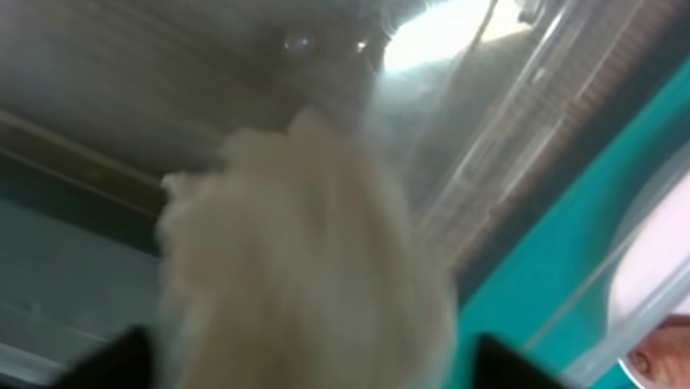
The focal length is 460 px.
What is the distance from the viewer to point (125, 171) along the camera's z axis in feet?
0.637

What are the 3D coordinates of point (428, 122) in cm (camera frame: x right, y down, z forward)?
(3.5, -3.0, 19.2)

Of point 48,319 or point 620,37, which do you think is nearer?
point 620,37

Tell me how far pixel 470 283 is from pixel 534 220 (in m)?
0.043

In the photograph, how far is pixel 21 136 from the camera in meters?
0.184

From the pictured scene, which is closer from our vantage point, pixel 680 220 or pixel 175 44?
pixel 175 44

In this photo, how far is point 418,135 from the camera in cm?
19.4

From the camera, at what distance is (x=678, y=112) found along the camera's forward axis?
0.195 metres

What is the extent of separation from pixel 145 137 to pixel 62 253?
3.09 inches

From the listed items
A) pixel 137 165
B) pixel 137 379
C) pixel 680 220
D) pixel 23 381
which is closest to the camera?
pixel 137 379

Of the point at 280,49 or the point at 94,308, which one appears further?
the point at 94,308

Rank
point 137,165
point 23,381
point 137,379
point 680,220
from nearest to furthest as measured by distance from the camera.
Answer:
1. point 137,379
2. point 137,165
3. point 680,220
4. point 23,381

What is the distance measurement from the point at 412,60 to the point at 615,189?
11.0cm

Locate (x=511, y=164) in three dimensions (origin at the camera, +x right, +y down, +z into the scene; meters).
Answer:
(0.072, -0.013, 0.202)

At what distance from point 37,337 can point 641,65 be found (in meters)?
0.317

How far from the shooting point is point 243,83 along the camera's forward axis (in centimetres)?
18.1

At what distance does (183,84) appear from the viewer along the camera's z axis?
7.08 inches

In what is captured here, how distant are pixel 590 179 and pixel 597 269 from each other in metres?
0.048

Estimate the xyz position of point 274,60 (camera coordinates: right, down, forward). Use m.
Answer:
(-0.028, -0.053, 0.178)

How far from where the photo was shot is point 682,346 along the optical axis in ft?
0.811

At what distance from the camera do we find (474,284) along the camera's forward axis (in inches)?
9.06

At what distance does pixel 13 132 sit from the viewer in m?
0.183

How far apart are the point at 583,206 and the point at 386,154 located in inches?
3.75
